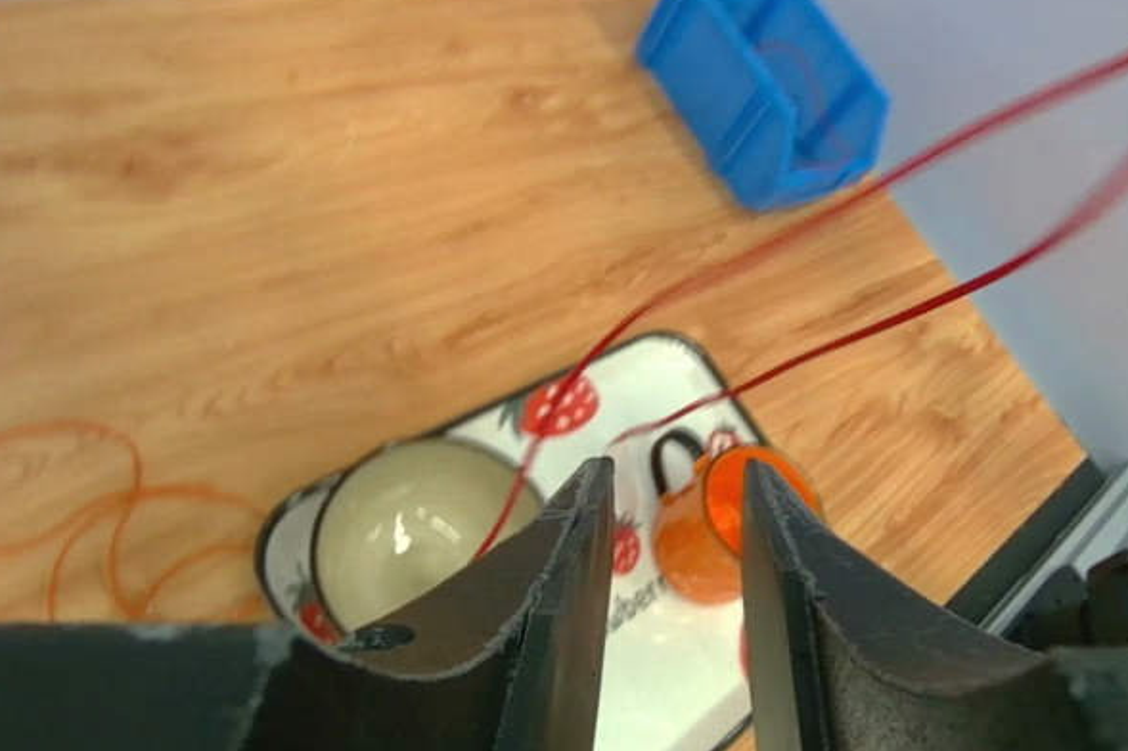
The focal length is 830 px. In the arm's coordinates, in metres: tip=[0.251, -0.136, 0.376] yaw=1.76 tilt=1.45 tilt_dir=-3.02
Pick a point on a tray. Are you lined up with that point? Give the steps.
Tray: at (673, 709)
Going straight down, the gripper lands at: (368, 746)
Offset right in the picture ~ 0.180 m
Offset up in the picture ~ 0.034 m
Picture right, in the arm's axes = (cos(yaw), sin(yaw)) = (cos(1.76), sin(1.76)) = (-0.188, 0.982)
Picture up, in the arm's axes = (-sin(yaw), cos(yaw)) = (-0.982, -0.188)
Move = offset right * picture right + offset up * picture up = 0.180 * (-0.188, 0.982) + 0.034 * (-0.982, -0.188) = (-0.067, 0.170) m
New position = tip + move = (0.251, -0.136) + (-0.067, 0.170) = (0.184, 0.034) m
Distance to move = sqrt((-0.067)**2 + 0.170**2) = 0.183 m
Lined up (within 0.02 m)? 0.183 >= 0.02, so no
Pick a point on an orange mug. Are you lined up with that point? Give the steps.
Orange mug: at (701, 512)
Going straight down, the gripper lands at: (368, 746)
Offset right in the picture ~ 0.158 m
Offset up in the picture ~ 0.133 m
Picture right, in the arm's axes = (cos(yaw), sin(yaw)) = (cos(1.76), sin(1.76)) = (-0.188, 0.982)
Picture up, in the arm's axes = (-sin(yaw), cos(yaw)) = (-0.982, -0.188)
Move = offset right * picture right + offset up * picture up = 0.158 * (-0.188, 0.982) + 0.133 * (-0.982, -0.188) = (-0.160, 0.130) m
New position = tip + move = (0.251, -0.136) + (-0.160, 0.130) = (0.091, -0.006) m
Distance to move = sqrt((-0.160)**2 + 0.130**2) = 0.206 m
Lined up (within 0.02 m)? 0.206 >= 0.02, so no
